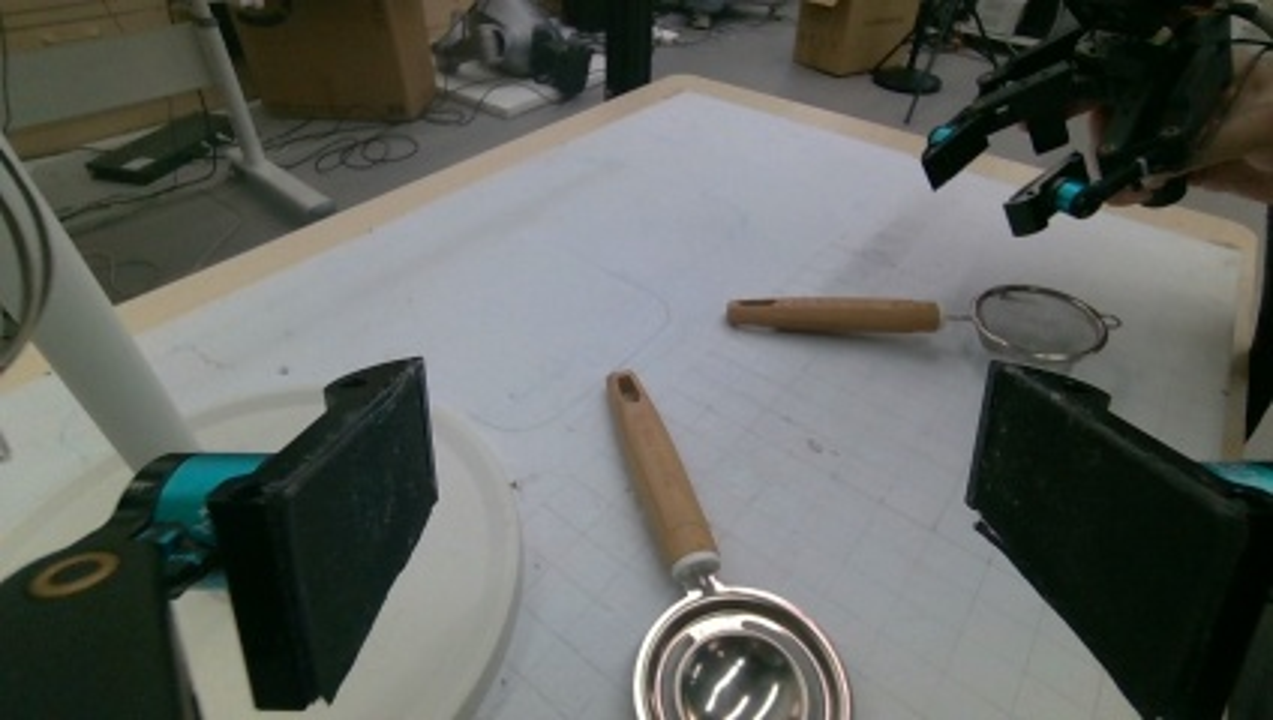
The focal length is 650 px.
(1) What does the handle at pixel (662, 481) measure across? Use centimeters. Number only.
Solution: 2.2
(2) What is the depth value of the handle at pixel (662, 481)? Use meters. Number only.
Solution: 0.280
